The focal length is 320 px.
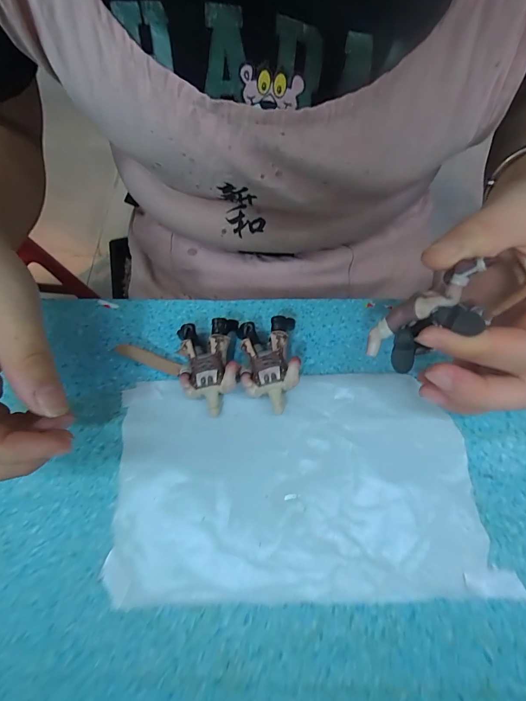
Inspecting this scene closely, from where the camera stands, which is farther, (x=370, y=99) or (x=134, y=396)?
(x=134, y=396)

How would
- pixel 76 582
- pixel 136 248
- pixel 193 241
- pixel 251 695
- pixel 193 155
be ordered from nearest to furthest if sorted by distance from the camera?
1. pixel 251 695
2. pixel 76 582
3. pixel 193 155
4. pixel 193 241
5. pixel 136 248

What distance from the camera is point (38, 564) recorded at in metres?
0.171

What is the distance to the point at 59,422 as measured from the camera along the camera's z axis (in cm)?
17.0

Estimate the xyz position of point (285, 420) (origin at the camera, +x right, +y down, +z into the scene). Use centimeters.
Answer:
(1.4, 4.3, 19.8)

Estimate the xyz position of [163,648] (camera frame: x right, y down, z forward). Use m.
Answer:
(-0.048, 0.144, 0.153)

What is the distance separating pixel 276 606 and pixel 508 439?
160 mm

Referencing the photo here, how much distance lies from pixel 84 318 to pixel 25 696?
20.4 cm

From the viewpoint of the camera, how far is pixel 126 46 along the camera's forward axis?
6.56 inches

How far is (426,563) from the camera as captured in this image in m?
0.162

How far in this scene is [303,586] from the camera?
0.162 metres

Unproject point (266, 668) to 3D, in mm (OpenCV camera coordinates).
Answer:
(2, 150, 148)

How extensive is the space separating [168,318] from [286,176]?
0.124 meters

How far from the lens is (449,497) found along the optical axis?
0.174 metres

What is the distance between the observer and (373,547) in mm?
168

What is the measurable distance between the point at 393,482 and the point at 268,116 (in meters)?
0.215

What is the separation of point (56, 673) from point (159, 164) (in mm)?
287

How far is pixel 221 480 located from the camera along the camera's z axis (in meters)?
0.185

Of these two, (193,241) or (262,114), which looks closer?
(262,114)

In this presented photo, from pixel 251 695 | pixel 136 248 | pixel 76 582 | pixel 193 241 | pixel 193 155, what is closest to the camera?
pixel 251 695

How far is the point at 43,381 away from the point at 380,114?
21.9cm

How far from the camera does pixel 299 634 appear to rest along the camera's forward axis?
15.3cm

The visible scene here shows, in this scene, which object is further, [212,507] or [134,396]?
[134,396]
